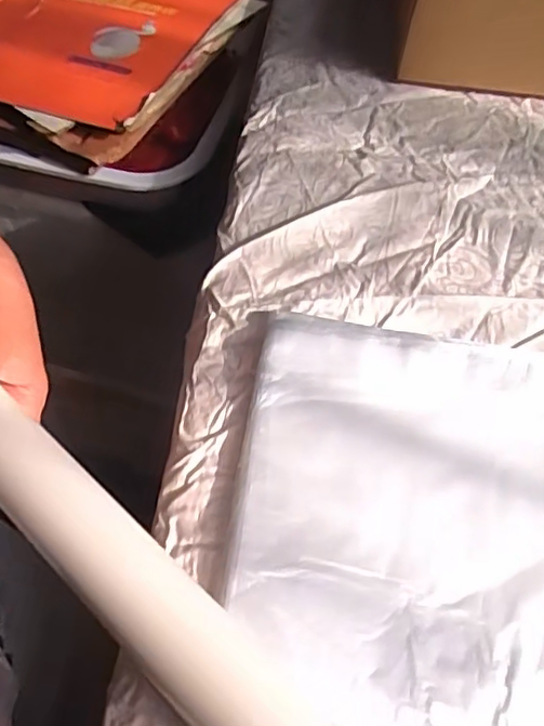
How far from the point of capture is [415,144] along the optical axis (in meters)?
0.505

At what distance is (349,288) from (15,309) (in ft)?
0.665

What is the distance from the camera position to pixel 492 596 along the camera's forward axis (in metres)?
0.312

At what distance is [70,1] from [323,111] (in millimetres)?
321

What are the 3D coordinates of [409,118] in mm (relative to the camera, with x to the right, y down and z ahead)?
(113, -201, 519)

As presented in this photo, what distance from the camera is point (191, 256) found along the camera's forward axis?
626 millimetres

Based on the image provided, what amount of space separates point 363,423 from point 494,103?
340mm

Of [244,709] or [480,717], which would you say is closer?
[244,709]

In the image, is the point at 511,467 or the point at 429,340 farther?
the point at 429,340

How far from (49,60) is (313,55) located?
243 millimetres

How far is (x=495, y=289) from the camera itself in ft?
1.376

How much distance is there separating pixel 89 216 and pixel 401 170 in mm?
328

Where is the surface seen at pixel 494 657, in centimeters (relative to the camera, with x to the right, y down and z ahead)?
(10.0, 13.2, 29.8)

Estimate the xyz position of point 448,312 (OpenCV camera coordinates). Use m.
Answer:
(0.112, -0.033, 0.408)

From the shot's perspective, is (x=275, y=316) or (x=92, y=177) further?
(x=92, y=177)

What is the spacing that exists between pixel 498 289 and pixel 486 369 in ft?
0.236

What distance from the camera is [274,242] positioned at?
434mm

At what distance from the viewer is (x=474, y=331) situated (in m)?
0.404

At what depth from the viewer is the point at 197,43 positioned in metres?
0.601

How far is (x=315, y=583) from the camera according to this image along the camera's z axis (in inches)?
12.20

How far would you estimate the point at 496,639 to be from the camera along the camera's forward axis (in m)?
0.302

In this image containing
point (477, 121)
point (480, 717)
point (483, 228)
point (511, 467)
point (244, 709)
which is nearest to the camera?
point (244, 709)

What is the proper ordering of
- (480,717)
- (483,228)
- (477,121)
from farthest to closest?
1. (477,121)
2. (483,228)
3. (480,717)
